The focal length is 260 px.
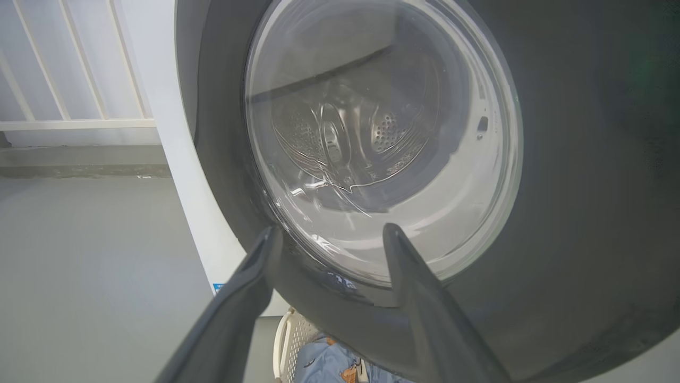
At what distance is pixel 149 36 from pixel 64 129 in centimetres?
130.4

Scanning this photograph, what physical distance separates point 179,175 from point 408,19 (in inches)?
15.60

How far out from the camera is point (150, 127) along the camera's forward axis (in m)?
1.095

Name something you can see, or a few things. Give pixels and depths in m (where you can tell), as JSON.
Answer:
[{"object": "white railing", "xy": [86, 65], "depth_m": 0.953}, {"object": "door glass", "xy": [382, 149]}]

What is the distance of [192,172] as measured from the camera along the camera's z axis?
1.336ft

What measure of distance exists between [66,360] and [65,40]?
42.46 inches

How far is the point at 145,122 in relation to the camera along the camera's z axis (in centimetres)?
108.2

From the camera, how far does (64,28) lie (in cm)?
88.1

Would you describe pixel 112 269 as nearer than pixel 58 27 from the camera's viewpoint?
Yes

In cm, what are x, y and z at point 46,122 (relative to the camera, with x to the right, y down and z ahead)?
(-122.4, -26.6, 103.6)

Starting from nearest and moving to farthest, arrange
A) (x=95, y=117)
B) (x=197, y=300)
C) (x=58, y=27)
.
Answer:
1. (x=197, y=300)
2. (x=58, y=27)
3. (x=95, y=117)

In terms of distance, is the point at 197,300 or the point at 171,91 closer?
the point at 171,91

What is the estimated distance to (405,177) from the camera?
45.2 centimetres

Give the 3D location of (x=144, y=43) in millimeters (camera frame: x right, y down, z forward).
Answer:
(-230, -168, 302)

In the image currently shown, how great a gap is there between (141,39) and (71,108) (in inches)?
44.90

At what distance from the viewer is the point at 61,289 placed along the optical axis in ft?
2.097

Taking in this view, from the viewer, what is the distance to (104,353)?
510mm

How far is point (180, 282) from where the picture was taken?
2.221ft
